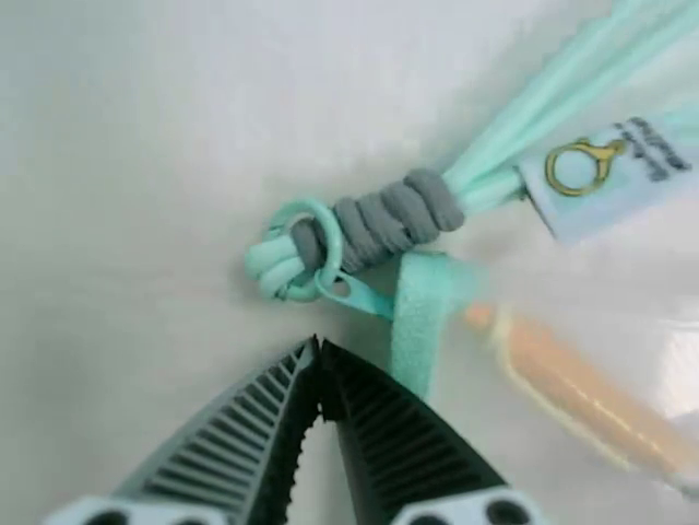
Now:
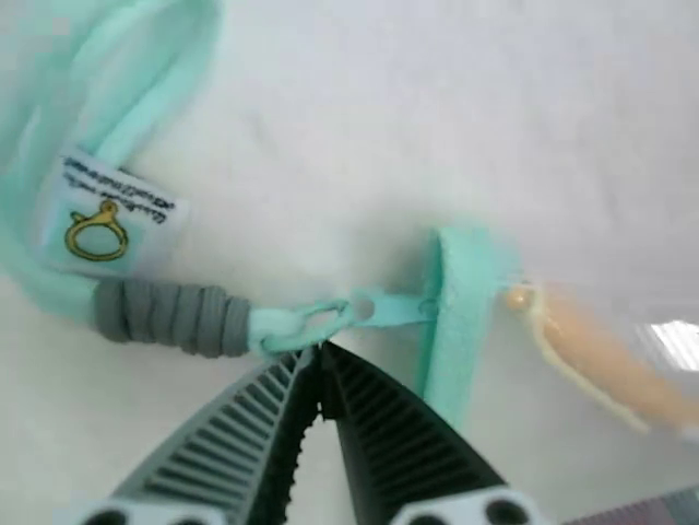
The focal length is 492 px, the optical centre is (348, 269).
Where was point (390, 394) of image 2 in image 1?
on the gripper
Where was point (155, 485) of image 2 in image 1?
on the gripper
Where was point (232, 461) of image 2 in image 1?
on the gripper
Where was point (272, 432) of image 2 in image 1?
on the gripper
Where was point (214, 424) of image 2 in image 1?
on the gripper
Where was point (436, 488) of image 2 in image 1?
on the gripper
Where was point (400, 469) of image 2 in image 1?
on the gripper
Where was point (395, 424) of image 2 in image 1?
on the gripper
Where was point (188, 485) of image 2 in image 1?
on the gripper
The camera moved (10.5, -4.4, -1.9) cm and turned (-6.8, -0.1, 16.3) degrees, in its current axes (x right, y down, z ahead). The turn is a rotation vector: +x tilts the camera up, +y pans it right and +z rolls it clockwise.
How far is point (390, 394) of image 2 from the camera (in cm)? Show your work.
Match in image 1: it moves with the camera, so can't triangulate
Depth ≈ 12.7 cm
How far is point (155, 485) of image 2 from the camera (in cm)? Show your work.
Match in image 1: it moves with the camera, so can't triangulate
Depth ≈ 10.0 cm
